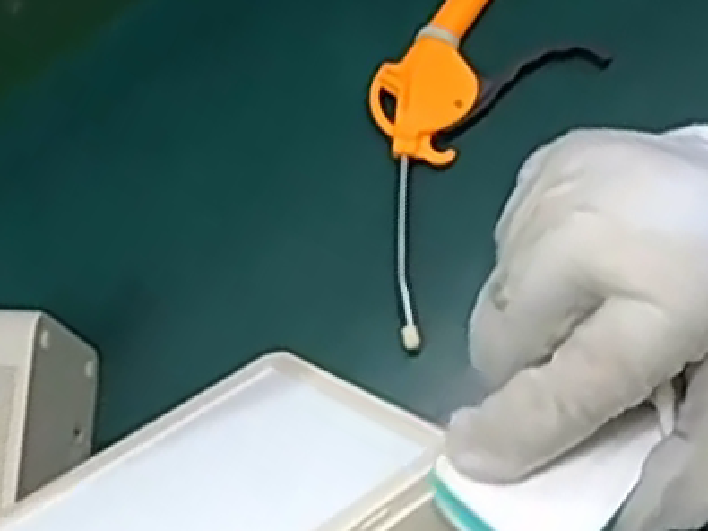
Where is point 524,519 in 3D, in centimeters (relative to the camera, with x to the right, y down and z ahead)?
(4.1, 6.0, 27.4)

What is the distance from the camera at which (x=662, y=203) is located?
268 mm

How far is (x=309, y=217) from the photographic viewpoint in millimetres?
623

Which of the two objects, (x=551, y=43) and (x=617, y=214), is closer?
(x=617, y=214)

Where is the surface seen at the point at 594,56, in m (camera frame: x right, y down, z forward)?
(0.131, -0.114, 0.610)

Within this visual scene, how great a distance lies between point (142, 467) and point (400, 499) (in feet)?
0.29

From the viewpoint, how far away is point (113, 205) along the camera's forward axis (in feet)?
2.08

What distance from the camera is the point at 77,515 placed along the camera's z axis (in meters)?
0.33

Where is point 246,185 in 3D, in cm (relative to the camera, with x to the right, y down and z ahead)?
(-5.7, -4.4, 62.8)

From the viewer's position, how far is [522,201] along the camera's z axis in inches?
12.40

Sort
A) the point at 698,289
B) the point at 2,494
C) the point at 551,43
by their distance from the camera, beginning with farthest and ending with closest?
the point at 551,43, the point at 2,494, the point at 698,289

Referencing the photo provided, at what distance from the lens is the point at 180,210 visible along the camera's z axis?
630mm

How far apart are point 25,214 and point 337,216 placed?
16.8cm

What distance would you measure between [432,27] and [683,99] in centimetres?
14.4

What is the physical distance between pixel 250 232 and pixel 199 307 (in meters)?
0.05

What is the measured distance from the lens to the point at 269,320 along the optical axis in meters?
0.61

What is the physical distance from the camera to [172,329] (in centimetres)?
61.0

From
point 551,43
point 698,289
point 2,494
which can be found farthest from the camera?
point 551,43

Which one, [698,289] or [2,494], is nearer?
[698,289]

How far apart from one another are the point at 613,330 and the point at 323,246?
359mm

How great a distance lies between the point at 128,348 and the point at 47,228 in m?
0.08

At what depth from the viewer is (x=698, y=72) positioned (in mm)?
616
